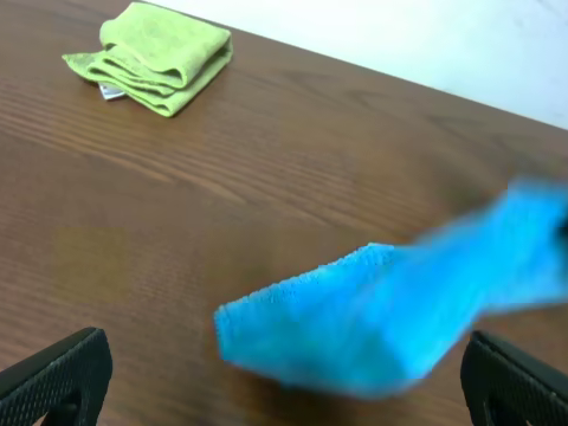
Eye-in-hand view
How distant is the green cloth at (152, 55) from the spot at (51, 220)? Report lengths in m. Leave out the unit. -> 0.208
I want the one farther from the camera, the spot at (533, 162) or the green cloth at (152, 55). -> spot at (533, 162)
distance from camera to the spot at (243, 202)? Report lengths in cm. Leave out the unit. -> 31.8
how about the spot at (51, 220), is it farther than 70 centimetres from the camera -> no
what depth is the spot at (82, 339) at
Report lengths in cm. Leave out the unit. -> 8.5
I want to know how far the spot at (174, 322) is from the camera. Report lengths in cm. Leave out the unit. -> 23.4
